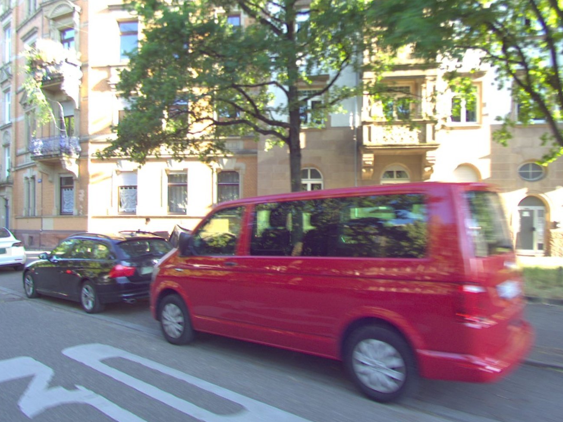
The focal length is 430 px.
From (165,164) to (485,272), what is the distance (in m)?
18.9

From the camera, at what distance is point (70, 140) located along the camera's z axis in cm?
2095

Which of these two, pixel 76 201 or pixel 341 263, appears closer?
pixel 341 263

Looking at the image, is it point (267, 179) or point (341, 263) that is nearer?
point (341, 263)

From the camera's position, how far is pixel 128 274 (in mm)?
7476

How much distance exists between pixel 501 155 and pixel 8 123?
28.0 meters

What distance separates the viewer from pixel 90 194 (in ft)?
69.0

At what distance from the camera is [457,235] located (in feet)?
11.2

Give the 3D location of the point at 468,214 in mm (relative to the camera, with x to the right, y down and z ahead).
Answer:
(1484, 26, 3454)

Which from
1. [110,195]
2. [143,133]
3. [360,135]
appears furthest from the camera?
[110,195]

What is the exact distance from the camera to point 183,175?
68.2 ft

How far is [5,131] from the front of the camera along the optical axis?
1039 inches

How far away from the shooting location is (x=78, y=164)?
21292 millimetres

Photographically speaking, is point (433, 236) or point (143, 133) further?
point (143, 133)

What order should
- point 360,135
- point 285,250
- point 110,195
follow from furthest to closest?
point 110,195 > point 360,135 > point 285,250

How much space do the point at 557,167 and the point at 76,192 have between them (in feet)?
73.1

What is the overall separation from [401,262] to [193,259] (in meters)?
2.77

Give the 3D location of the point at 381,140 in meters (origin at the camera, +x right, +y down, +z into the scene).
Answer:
(4.25, -2.90, 18.49)

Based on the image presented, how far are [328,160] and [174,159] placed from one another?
694cm

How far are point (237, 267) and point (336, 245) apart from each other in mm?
1268

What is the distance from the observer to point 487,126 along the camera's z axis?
62.9ft

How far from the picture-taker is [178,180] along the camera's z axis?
2120 cm

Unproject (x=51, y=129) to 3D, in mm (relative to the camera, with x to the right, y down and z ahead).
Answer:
(-11939, -4137, 22232)
